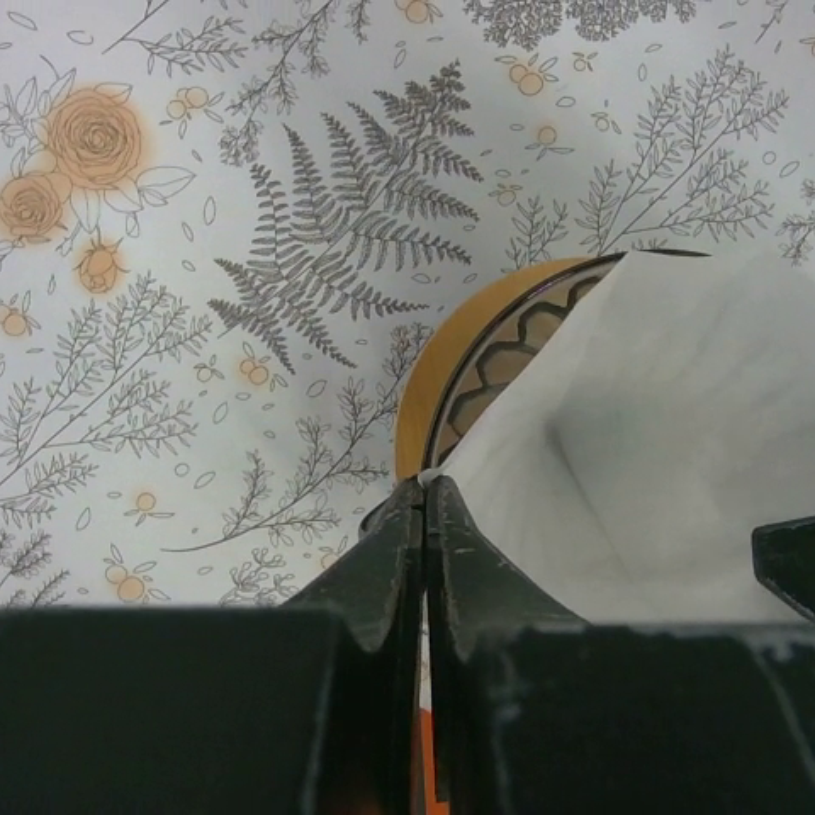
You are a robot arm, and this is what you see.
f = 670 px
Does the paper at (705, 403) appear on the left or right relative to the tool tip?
Right

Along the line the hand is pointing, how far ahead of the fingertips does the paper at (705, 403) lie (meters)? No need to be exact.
0.05 metres

